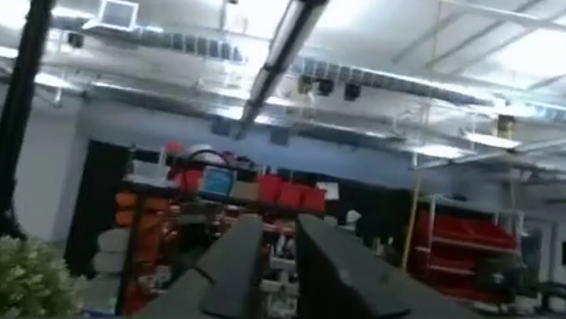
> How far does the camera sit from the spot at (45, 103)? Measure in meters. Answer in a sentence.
The distance between the lens and the spot at (45, 103) is 4.064 meters.
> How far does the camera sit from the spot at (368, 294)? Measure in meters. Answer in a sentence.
The distance between the lens and the spot at (368, 294) is 0.067 meters.
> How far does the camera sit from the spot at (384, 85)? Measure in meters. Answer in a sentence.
The distance between the lens and the spot at (384, 85) is 3.674 meters.
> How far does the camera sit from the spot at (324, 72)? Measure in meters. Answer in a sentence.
The distance between the lens and the spot at (324, 72) is 3.585 meters.
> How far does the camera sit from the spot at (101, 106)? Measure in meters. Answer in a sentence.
The distance between the lens and the spot at (101, 106) is 4.149 meters.
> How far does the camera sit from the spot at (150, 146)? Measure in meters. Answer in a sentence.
The distance between the lens and the spot at (150, 146) is 4.185 meters.
